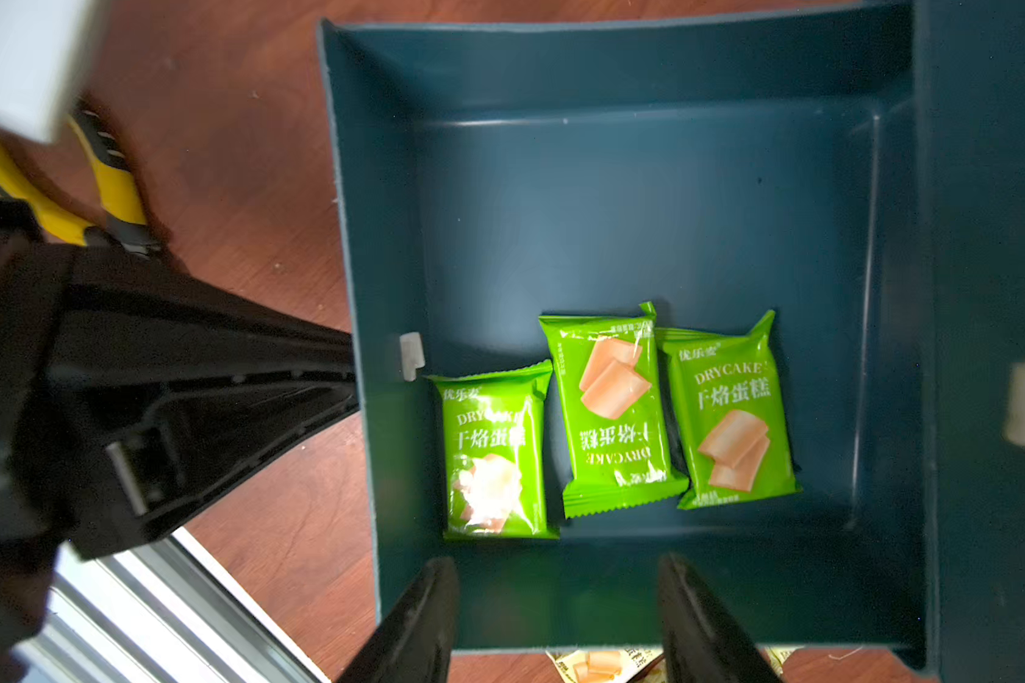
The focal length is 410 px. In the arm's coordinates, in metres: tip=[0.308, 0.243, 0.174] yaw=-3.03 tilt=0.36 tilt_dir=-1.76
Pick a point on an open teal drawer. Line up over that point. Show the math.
Open teal drawer: at (626, 75)
Going straight down, the gripper lands at: (544, 456)
Error right in the picture ≈ 0.029 m
Error up in the picture ≈ 0.138 m
Picture right, in the arm's axes = (cos(yaw), sin(yaw)) = (cos(-3.03), sin(-3.03)) = (-0.994, -0.111)
Picture up, in the arm's axes = (-sin(yaw), cos(yaw)) = (0.111, -0.994)
Move = error right × picture right + error up × picture up = 0.029 × (-0.994, -0.111) + 0.138 × (0.111, -0.994) = (-0.014, -0.140) m
New position = tip + move = (0.308, 0.243) + (-0.014, -0.140) = (0.294, 0.103) m
Length of the move = √((-0.014)² + (-0.140)²) = 0.141 m
Lined up to begin with (within 0.02 m)? 0.141 ≥ 0.02, so no
